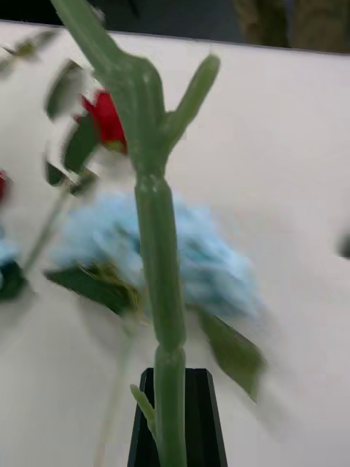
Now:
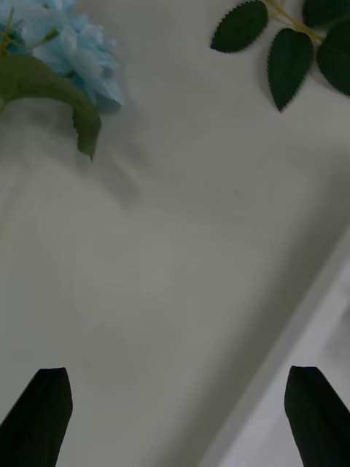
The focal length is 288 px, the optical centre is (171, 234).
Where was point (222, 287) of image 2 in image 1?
out of view
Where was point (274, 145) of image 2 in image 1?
out of view
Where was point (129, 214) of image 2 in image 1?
[285, 450]
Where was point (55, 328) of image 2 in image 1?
out of view
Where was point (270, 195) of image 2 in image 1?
out of view
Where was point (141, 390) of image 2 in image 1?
out of view
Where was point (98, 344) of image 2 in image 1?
out of view
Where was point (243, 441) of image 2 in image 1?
out of view
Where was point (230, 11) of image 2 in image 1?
out of view
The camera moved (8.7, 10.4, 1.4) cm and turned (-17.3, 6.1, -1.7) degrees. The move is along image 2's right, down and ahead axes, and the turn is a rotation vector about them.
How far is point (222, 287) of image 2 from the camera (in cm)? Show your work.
Same point in image 1: out of view, so can't triangulate
Estimated depth ~ 20.9 cm
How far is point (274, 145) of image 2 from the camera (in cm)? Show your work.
Same point in image 1: out of view, so can't triangulate
Estimated depth ~ 21.1 cm
